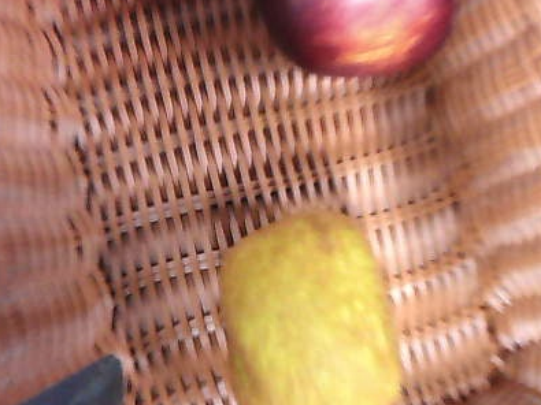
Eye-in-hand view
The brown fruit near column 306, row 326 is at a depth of 172 millimeters.
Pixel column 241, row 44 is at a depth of 236 millimeters.
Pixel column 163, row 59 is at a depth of 235 millimeters.
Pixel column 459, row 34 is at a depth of 214 millimeters.
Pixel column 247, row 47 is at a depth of 236 millimeters.
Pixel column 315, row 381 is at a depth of 173 millimeters.
